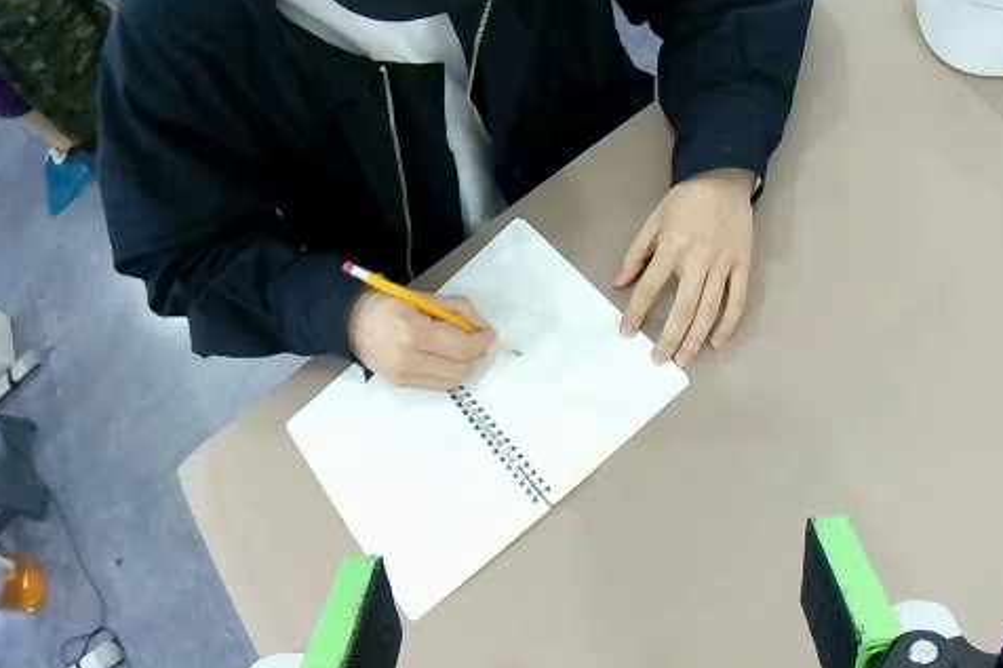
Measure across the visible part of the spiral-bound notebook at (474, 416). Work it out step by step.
Real size: about 27.7 cm
Endpoints: (349, 528), (605, 300)
Size in pixels = sqrt((605 - 349)^2 + (528 - 300)^2) = 343 px
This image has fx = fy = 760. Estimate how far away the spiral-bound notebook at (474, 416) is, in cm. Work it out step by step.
Distance = focal length * real size / size in pixels = 760 * 27.7 / 343 = 61.4 cm
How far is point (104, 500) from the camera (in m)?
1.684
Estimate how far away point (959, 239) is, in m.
0.541
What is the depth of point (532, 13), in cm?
56.7
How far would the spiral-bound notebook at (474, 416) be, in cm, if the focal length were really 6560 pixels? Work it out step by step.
Distance = focal length * real size / size in pixels = 6560 * 27.7 / 343 = 529.8 cm
